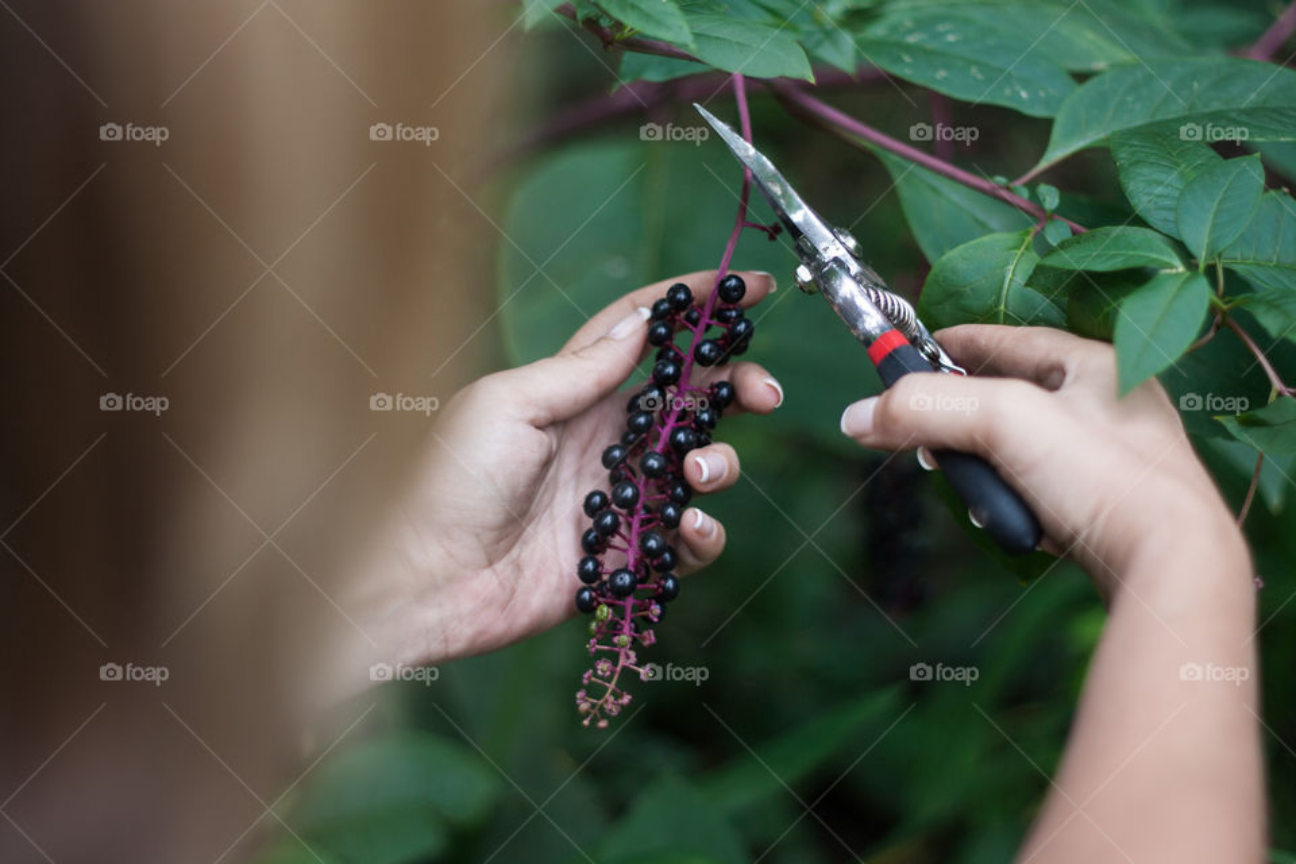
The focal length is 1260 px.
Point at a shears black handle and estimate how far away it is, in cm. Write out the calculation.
Position in the image: (960, 465)
Edges: (879, 338), (1028, 551)
Span in the image = √((1028 − 879)² + (551 − 338)²) = 260 px
Actual span ≈ 7.7 cm
Depth = focal length × actual span / span in the image = 1260 × 7.7 / 260 = 37.3 cm
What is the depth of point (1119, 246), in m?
0.371
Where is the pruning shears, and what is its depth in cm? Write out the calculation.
Position in the image: (884, 335)
Edges: (694, 104), (1030, 550)
Span in the image = √((1030 − 694)² + (550 − 104)²) = 558 px
Actual span ≈ 17.9 cm
Depth = focal length × actual span / span in the image = 1260 × 17.9 / 558 = 40.4 cm
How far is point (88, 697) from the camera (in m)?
0.267
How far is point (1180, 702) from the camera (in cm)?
33.3
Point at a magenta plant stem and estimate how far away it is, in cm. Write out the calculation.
Position in the image: (641, 485)
Edges: (598, 722), (744, 85)
Span in the image = √((744 − 598)² + (722 − 85)²) = 654 px
Actual span ≈ 22.3 cm
Depth = focal length × actual span / span in the image = 1260 × 22.3 / 654 = 43.0 cm
